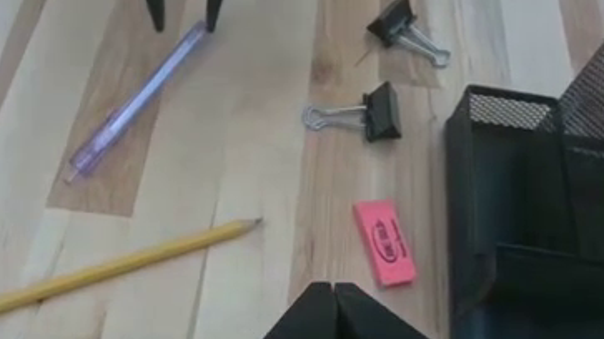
Input: How far does the surface at (390, 14) lie from the point of view of this shot, in cm? Answer in JSON.
Output: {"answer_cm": 36.7}
Input: Can you tell if the surface at (255, 158) is more than 20cm away from the camera? Answer in JSON.
Output: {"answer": true}
Input: Give the depth of the surface at (541, 55) relative to the camera. Use cm. Answer in JSON.
Output: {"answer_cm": 38.0}
Input: Range to the surface at (9, 47), in cm? Answer in JSON.
Output: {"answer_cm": 33.6}
Input: What depth does the camera see the surface at (435, 324) at, in cm? Answer in JSON.
Output: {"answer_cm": 27.3}
